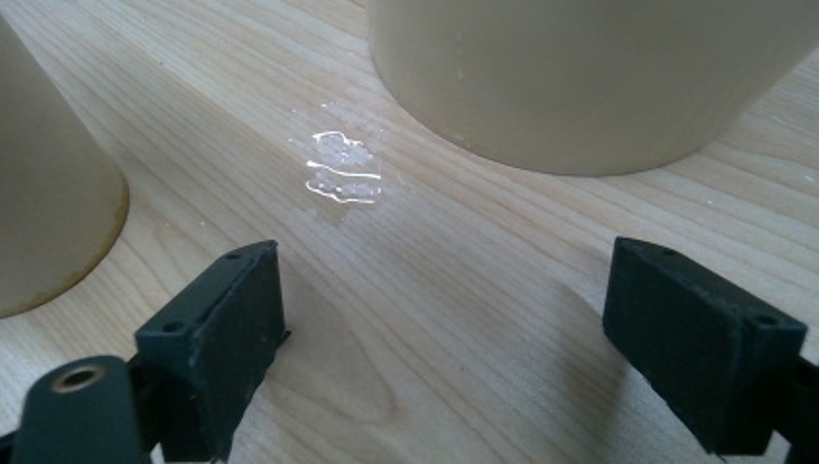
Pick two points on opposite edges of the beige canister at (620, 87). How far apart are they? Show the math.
True size ≈ 10.2 cm
Edge pixels: (389, 87), (767, 87)
Size in pixels = 767 - 389 = 378 px
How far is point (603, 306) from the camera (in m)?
0.097
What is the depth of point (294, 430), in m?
0.090
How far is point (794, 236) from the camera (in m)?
0.114
